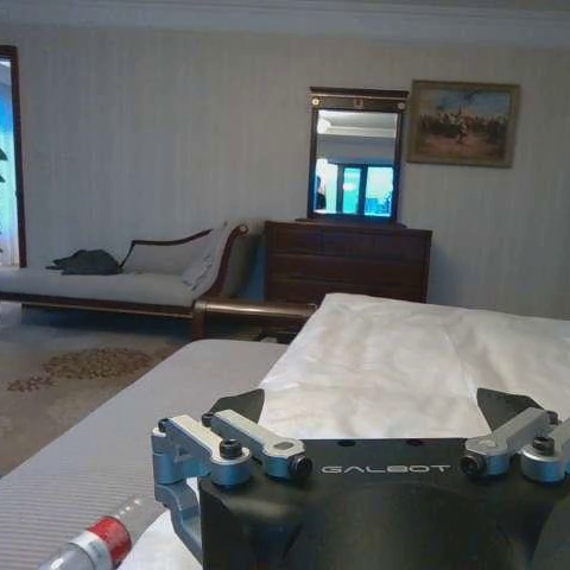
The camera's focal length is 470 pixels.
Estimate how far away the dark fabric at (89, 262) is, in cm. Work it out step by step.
Real size: about 48.3 cm
Edge pixels: (54, 262), (116, 262)
Size in the image = 116 - 54 = 62 px
Distance from the camera = focal length * real size / size in the image = 470 * 48.3 / 62 = 366.1 cm
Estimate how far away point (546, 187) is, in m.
3.57
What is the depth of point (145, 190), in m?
3.73
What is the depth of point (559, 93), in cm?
346.2
